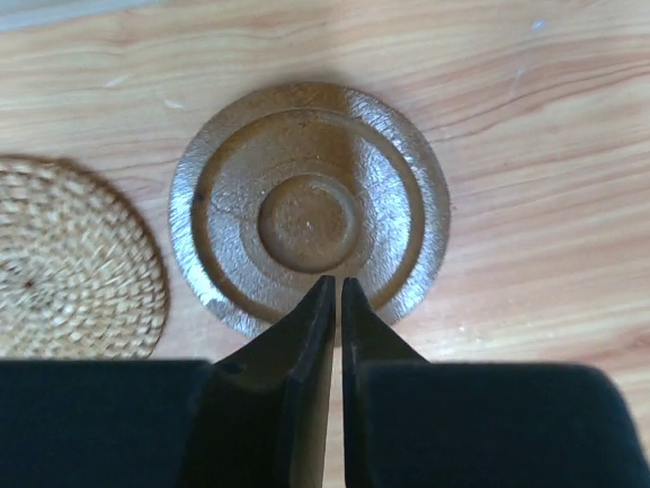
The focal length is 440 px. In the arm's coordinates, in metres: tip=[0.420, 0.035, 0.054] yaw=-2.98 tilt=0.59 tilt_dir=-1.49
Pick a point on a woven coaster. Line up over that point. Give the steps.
Woven coaster: at (83, 290)
Spot straight below the gripper: (337, 259)
Offset right in the image ≈ -0.104 m
Offset up in the image ≈ -0.014 m
Image right, in the arm's axes = (cos(yaw), sin(yaw)) = (cos(-2.98), sin(-2.98)) = (-0.987, -0.161)
Image up, in the arm's axes = (-sin(yaw), cos(yaw)) = (0.161, -0.987)
Move = offset right * image right + offset up * image up = -0.104 * (-0.987, -0.161) + (-0.014) * (0.161, -0.987) = (0.100, 0.031) m
New position = tip + move = (0.420, 0.035) + (0.100, 0.031) = (0.520, 0.066) m
Distance to move = sqrt(0.100^2 + 0.031^2) = 0.105 m
Lined up before the move (within 0.02 m)? 0.105 >= 0.02, so no
